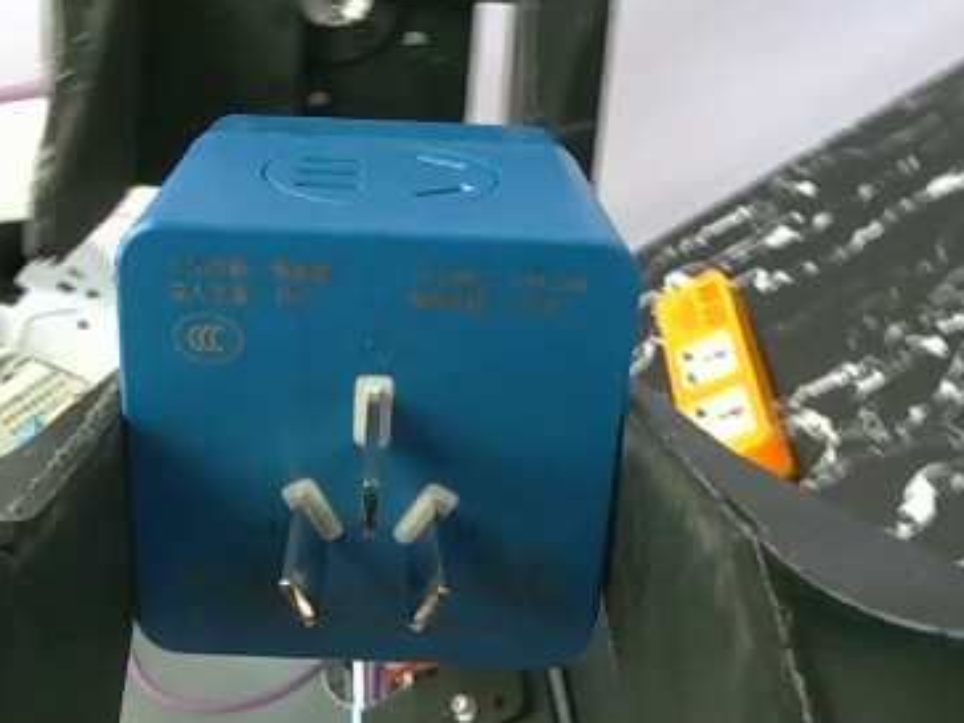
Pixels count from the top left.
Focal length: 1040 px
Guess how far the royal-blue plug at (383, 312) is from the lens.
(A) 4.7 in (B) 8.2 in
(A)
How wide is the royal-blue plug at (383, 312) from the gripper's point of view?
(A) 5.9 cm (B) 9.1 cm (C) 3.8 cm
(A)
